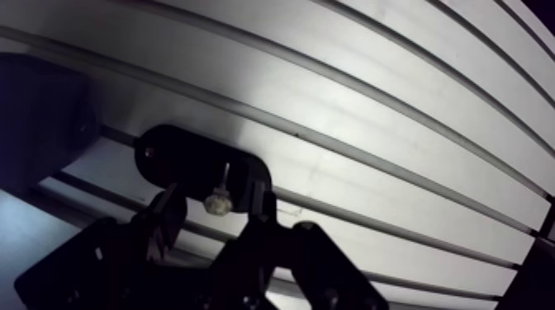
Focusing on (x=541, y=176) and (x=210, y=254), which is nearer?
(x=210, y=254)

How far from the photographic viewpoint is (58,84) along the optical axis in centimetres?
16.1

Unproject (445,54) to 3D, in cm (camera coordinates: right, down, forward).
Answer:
(14.6, -9.3, 23.1)

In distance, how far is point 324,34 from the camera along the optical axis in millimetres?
218

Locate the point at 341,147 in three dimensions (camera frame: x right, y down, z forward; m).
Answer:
(0.053, -0.012, 0.247)

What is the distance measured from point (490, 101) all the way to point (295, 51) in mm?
199

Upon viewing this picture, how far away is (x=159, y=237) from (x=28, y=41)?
214 mm

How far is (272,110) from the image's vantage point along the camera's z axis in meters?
0.227

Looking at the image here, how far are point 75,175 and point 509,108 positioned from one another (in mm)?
404

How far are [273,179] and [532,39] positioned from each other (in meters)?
0.313

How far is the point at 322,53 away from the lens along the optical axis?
0.221 meters

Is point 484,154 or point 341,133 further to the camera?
point 484,154

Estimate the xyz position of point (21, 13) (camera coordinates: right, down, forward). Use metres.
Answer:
(-0.212, -0.126, 0.180)

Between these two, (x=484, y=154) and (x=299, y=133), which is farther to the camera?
(x=484, y=154)

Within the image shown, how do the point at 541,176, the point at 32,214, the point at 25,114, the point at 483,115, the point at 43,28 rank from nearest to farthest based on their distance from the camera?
the point at 25,114, the point at 43,28, the point at 32,214, the point at 483,115, the point at 541,176

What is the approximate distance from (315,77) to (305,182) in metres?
0.080

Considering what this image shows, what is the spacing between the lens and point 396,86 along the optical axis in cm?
23.3

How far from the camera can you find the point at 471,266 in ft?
0.957

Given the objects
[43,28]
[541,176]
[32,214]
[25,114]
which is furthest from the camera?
[541,176]

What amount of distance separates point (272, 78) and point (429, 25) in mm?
141

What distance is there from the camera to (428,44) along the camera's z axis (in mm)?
227

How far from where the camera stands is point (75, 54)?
20.2cm

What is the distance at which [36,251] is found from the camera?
0.729 feet
